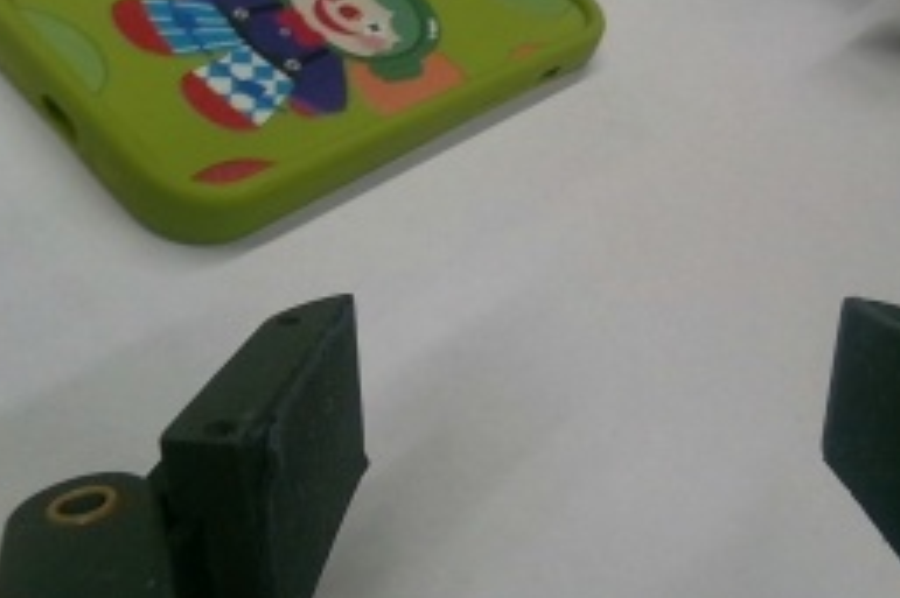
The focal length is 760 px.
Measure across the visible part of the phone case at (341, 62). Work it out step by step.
True size ≈ 15.0 cm
Edge pixels: (37, 106), (599, 25)
Size in the image = √((599 - 37)² + (106 - 25)²) = 568 px
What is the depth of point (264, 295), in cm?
15.3
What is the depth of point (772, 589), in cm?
16.4
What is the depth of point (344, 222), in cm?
17.0
